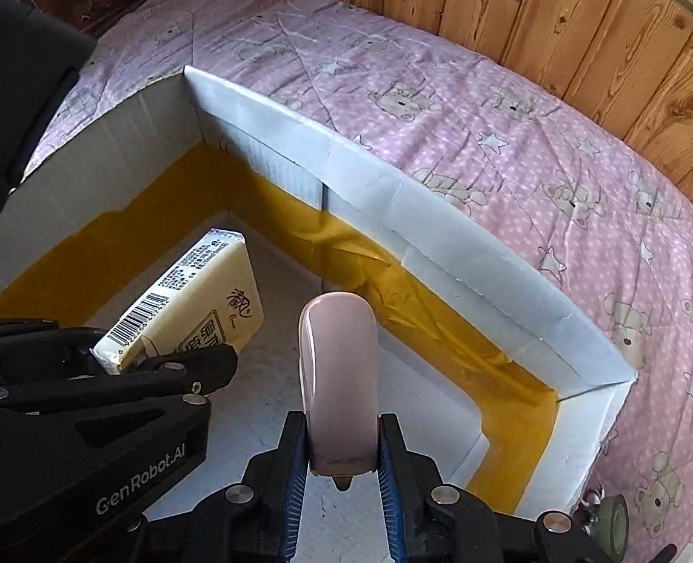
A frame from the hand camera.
- Give me the range from the camera to the bed near column 553, row 171. Say it as you would aloud.
- Two hundred ninety-six millimetres
- Which object lies further away from the lens, point column 407, row 69 or point column 170, row 514?
- Point column 407, row 69
- Can you tell me whether point column 525, row 197 or point column 376, row 534 is closer to the camera?
- Point column 376, row 534
- How far away does point column 278, row 143 sit from the point where this was shot? Say it as you would aloud.
- One hundred thirty-eight millimetres
- How far does the camera sit from point column 190, row 142? Say it as you would aloud.
- One hundred seventy-five millimetres
- If I drew a straight line from the bed near column 553, row 171 to point column 190, row 142, how long would it be? Say it as you would aloud.
- Two hundred ninety-seven millimetres
- does point column 119, row 196 exceed 300 millimetres in distance from the camera
- No
- In the actual world, point column 407, row 69 is how far from point column 170, row 514? Say it as you would aloud.
- Four hundred thirty-three millimetres
